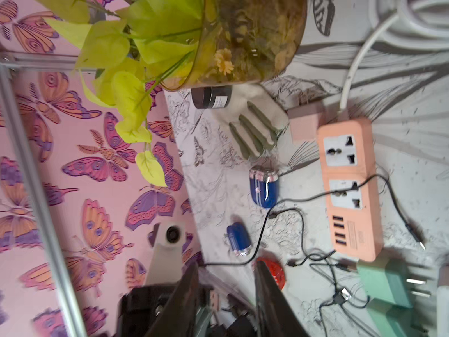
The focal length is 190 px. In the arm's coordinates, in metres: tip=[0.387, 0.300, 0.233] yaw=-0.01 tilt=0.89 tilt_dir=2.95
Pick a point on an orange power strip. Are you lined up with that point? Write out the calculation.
Orange power strip: pixel (345, 187)
Spot straight below the gripper: (361, 176)
Error right in the image ≈ -0.014 m
Error up in the image ≈ -0.017 m
Image right, in the arm's axes = (cos(yaw), sin(yaw)) = (cos(-0.01), sin(-0.01)) = (1.000, -0.010)
Image up, in the arm's axes = (-sin(yaw), cos(yaw)) = (0.010, 1.000)
Move = error right × image right + error up × image up = -0.014 × (1.000, -0.010) + (-0.017) × (0.010, 1.000) = (-0.014, -0.017) m
New position = tip + move = (0.387, 0.300) + (-0.014, -0.017) = (0.373, 0.283) m
Length of the move = √((-0.014)² + (-0.017)²) = 0.022 m
Lined up (within 0.02 m)? 0.022 ≥ 0.02, so no
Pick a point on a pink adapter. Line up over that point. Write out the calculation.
Pink adapter: pixel (304, 125)
Spot straight below the gripper: (361, 176)
Error right in the image ≈ -0.075 m
Error up in the image ≈ 0.044 m
Image right, in the arm's axes = (cos(yaw), sin(yaw)) = (cos(-0.01), sin(-0.01)) = (1.000, -0.010)
Image up, in the arm's axes = (-sin(yaw), cos(yaw)) = (0.010, 1.000)
Move = error right × image right + error up × image up = -0.075 × (1.000, -0.010) + 0.044 × (0.010, 1.000) = (-0.075, 0.045) m
New position = tip + move = (0.387, 0.300) + (-0.075, 0.045) = (0.312, 0.345) m
Length of the move = √((-0.075)² + 0.045²) = 0.087 m
Lined up before moving (within 0.02 m)? 0.087 ≥ 0.02, so no
